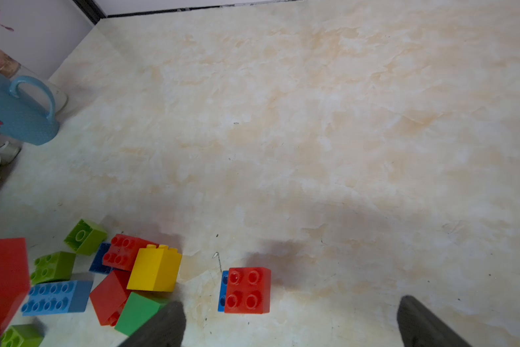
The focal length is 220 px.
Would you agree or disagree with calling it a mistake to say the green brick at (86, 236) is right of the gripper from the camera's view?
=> agree
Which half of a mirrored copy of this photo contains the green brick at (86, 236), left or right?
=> right
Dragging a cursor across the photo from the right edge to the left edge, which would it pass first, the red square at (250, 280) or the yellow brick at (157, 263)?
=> the red square
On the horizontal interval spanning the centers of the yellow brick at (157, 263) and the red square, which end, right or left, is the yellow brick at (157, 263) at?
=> left
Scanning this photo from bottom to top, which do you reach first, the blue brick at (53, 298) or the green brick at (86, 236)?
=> the blue brick
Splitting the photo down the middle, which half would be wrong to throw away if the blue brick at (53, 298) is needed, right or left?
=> left
